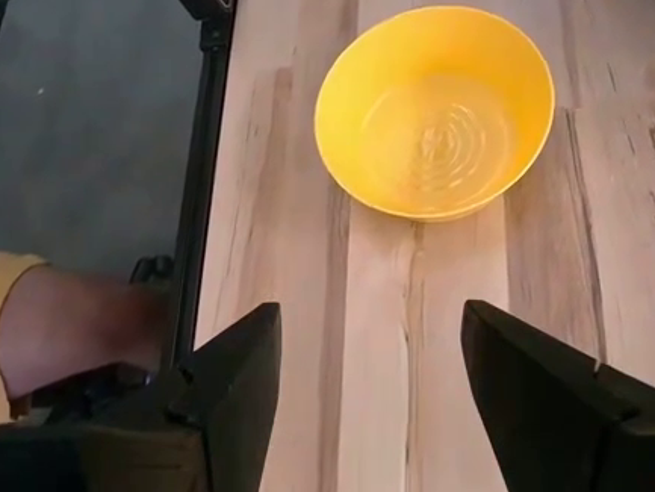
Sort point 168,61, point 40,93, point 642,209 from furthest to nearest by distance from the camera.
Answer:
point 40,93 > point 168,61 > point 642,209

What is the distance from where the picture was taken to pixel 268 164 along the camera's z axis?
32.1cm

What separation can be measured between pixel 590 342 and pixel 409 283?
9.4cm

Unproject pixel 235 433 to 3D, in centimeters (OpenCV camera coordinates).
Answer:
(-1.3, 2.7, 7.2)

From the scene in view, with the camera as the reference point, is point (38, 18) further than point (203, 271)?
Yes

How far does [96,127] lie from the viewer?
1499 mm

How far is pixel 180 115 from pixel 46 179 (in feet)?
1.588

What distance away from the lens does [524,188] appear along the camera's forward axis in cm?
26.9

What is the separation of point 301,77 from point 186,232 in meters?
0.130

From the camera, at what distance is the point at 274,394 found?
0.320ft

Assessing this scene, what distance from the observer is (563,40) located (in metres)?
0.285

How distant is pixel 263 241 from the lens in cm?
30.7

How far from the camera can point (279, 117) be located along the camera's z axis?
328mm

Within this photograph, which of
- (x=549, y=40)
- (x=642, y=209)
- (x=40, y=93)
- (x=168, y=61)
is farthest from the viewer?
(x=40, y=93)

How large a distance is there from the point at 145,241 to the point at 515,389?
1.354m

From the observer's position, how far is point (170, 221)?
1.324m

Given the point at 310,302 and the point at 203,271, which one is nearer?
the point at 310,302

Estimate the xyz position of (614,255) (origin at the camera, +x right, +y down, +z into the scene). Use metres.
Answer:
(0.146, 0.005, 0.247)

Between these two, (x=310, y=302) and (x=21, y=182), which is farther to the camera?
(x=21, y=182)

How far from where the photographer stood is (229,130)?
1.106ft

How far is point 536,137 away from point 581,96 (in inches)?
2.57

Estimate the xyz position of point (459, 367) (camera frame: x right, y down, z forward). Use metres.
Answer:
(0.068, 0.063, 0.255)
